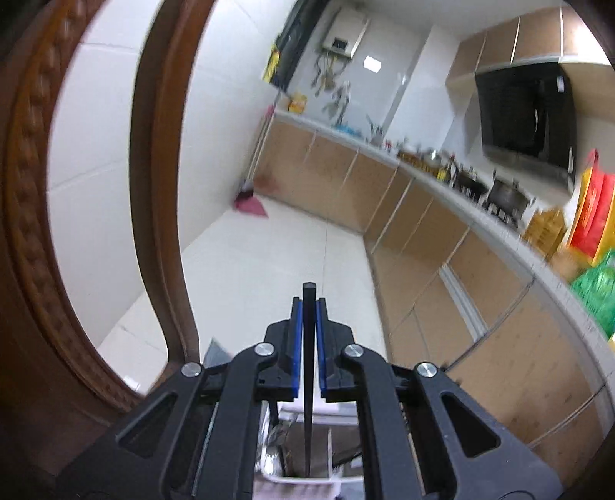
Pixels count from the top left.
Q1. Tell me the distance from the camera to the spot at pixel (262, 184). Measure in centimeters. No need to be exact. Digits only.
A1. 207

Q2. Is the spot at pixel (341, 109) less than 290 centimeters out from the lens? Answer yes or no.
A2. Yes.

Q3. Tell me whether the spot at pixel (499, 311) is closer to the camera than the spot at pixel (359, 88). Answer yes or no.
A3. Yes.

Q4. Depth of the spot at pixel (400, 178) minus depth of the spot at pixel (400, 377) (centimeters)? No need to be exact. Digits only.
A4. 166

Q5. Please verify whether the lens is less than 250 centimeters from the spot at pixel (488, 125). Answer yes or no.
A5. Yes.

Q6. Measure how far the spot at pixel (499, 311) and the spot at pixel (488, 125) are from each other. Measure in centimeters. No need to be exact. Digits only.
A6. 141

